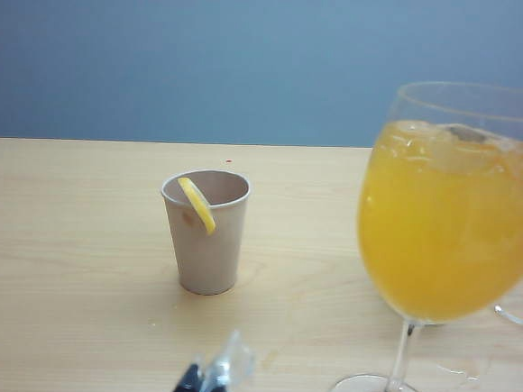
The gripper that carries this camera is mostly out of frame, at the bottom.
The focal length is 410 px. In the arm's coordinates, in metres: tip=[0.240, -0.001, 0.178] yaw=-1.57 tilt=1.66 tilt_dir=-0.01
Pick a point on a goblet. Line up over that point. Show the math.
Goblet: pixel (437, 225)
Where the gripper would land: below the picture
Error right in the picture ≈ 0.082 m
Error up in the picture ≈ 0.068 m
Picture right, in the arm's axes = (cos(yaw), sin(yaw)) = (cos(-1.57), sin(-1.57)) = (0.001, -1.000)
Picture up, in the arm's axes = (-sin(yaw), cos(yaw)) = (1.000, 0.001)
Move = error right * picture right + error up * picture up = 0.082 * (0.001, -1.000) + 0.068 * (1.000, 0.001) = (0.068, -0.082) m
Goal = tip + move = (0.240, -0.001) + (0.068, -0.082) = (0.308, -0.083) m
Distance to move = sqrt(0.068^2 + (-0.082)^2) = 0.107 m
Lined up before moving (within 0.02 m)? 0.107 >= 0.02, so no
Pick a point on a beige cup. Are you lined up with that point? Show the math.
Beige cup: pixel (207, 257)
Where the gripper would land: below the picture
Error right in the picture ≈ -0.021 m
Error up in the picture ≈ 0.221 m
Picture right, in the arm's axes = (cos(yaw), sin(yaw)) = (cos(-1.57), sin(-1.57)) = (0.001, -1.000)
Picture up, in the arm's axes = (-sin(yaw), cos(yaw)) = (1.000, 0.001)
Move = error right * picture right + error up * picture up = -0.021 * (0.001, -1.000) + 0.221 * (1.000, 0.001) = (0.221, 0.021) m
Goal = tip + move = (0.240, -0.001) + (0.221, 0.021) = (0.461, 0.020) m
Distance to move = sqrt(0.221^2 + 0.021^2) = 0.222 m
Lined up (within 0.02 m)? 0.222 >= 0.02, so no
